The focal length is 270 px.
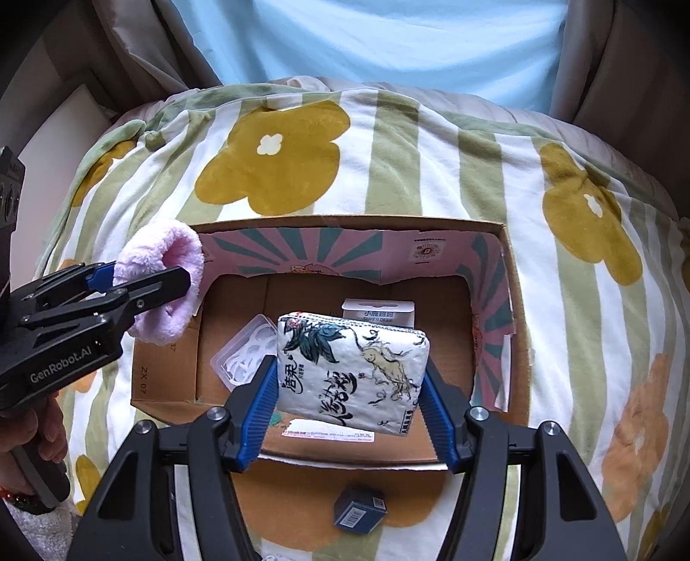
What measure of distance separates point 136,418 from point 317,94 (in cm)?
60.1

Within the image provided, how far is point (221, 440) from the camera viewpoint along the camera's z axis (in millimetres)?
70

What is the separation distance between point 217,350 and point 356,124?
1.264ft

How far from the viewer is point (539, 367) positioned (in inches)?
9.13

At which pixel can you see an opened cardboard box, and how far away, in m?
(490, 228), 0.176 m

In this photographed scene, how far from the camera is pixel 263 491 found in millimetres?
214

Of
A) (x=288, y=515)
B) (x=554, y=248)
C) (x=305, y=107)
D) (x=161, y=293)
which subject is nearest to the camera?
(x=161, y=293)

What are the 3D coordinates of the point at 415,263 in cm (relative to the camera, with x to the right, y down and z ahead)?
(6.4, -2.8, 23.7)

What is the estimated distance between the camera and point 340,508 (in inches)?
7.34

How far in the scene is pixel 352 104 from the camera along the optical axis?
38.4 centimetres

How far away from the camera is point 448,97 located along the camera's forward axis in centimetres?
44.4

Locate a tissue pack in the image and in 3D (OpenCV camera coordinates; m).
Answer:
(352,370), at (0.003, 0.031, 0.105)

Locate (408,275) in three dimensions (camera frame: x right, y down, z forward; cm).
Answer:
(6.1, -1.9, 25.5)

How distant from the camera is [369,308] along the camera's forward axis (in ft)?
0.790

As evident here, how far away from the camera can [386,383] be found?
0.103 metres

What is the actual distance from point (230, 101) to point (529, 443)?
63.0 cm

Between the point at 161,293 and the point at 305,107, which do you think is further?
the point at 305,107

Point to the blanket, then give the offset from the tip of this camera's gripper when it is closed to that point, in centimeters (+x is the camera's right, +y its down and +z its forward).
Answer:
(388, 164), offset (5.8, -21.7, 20.9)

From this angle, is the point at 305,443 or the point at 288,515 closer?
the point at 305,443

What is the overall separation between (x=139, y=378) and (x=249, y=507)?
17.8 centimetres
